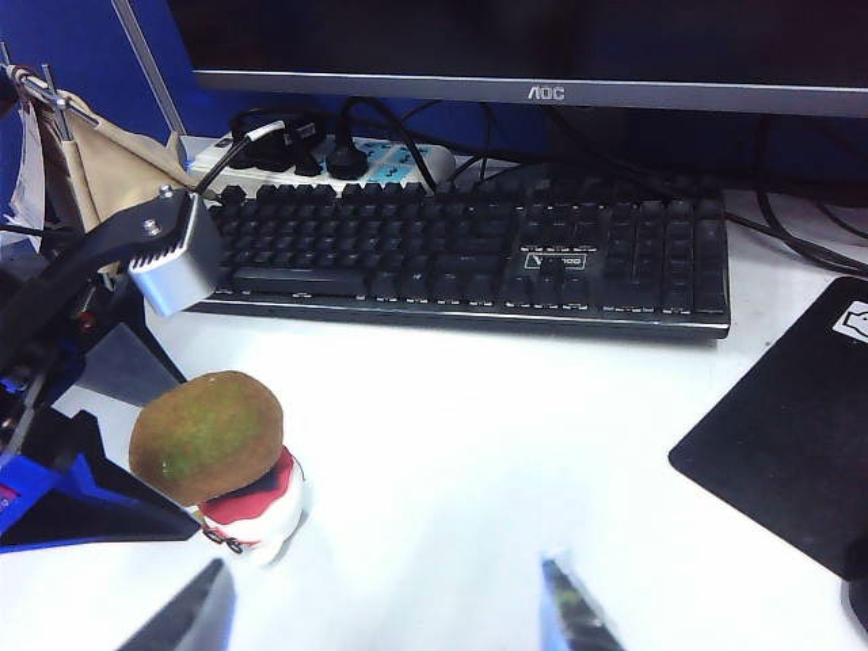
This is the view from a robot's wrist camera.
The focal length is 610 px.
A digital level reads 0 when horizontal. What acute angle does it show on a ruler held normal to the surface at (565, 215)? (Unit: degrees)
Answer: Approx. 83 degrees
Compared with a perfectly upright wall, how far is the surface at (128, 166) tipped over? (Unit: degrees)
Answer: Approx. 5 degrees
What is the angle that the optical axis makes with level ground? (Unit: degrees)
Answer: Approx. 42 degrees
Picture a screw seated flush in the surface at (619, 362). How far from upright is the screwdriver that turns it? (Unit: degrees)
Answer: Approx. 0 degrees
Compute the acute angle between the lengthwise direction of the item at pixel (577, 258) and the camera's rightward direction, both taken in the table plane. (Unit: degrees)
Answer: Approx. 16 degrees
